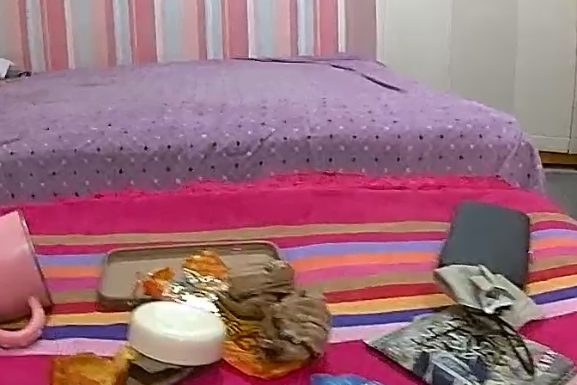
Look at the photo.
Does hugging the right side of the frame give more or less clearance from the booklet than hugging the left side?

less

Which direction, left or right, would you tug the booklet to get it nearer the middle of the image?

left

